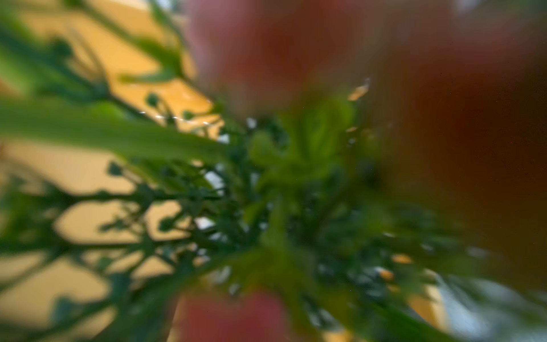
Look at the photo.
Say the depth of the spot at pixel (385, 311). I need it in centimeters. Round it. Roughly 8 centimetres.
If I'm looking through this camera, how far away is the spot at pixel (180, 272) (centimeters)? Round it. About 7 centimetres from the camera.
What's the depth to the spot at pixel (404, 330) (centimeters)? Round it. It's roughly 7 centimetres from the lens.
Less than 20 centimetres between the lens and the spot at pixel (381, 277)? Yep.
Camera-to-spot at pixel (163, 324) range (centimeters)? Round it. Roughly 8 centimetres from the viewpoint.
Please estimate how far the spot at pixel (369, 321) lies from the spot at pixel (385, 311). I need it in centimeters. Round it. approx 1 centimetre
